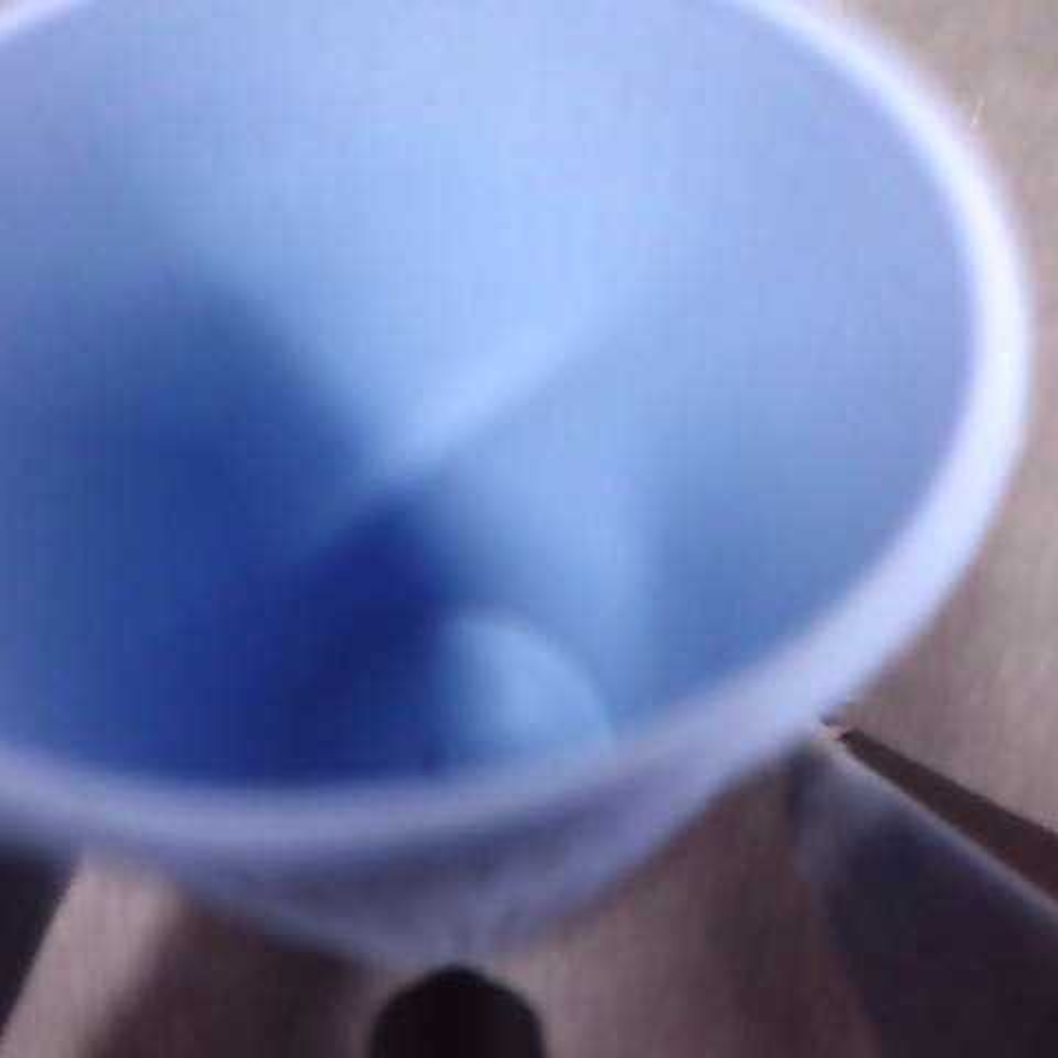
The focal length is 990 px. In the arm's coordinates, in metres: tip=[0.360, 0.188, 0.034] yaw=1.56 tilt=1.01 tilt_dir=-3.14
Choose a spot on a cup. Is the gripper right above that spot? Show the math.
Cup: at (382, 441)
Going straight down, the gripper lands at: (441, 769)
Error right in the image ≈ -0.007 m
Error up in the image ≈ 0.028 m
Image right, in the arm's axes = (cos(yaw), sin(yaw)) = (cos(1.56), sin(1.56)) = (0.011, 1.000)
Image up, in the arm's axes = (-sin(yaw), cos(yaw)) = (-1.000, 0.011)
Move = error right × image right + error up × image up = -0.007 × (0.011, 1.000) + 0.028 × (-1.000, 0.011) = (-0.028, -0.007) m
Goal = tip + move = (0.360, 0.188) + (-0.028, -0.007) = (0.332, 0.181) m
Distance to move = √((-0.028)² + (-0.007)²) = 0.029 m
Lined up (within 0.02 m)? 0.029 ≥ 0.02, so no
